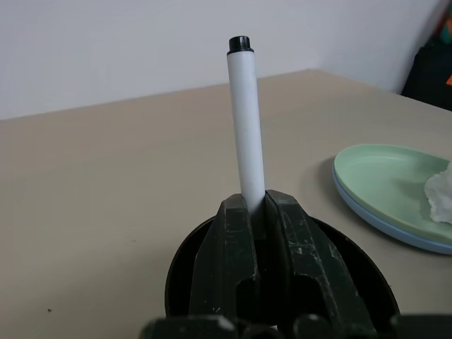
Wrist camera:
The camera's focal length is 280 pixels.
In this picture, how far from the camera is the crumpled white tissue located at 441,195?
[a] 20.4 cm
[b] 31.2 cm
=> [b] 31.2 cm
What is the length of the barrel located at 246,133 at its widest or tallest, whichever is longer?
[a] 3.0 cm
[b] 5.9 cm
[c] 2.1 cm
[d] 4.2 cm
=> [b] 5.9 cm
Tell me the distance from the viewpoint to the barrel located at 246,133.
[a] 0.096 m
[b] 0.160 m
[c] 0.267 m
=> [a] 0.096 m
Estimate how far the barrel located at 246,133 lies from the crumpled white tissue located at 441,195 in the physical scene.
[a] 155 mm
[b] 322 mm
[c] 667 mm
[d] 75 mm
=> [b] 322 mm
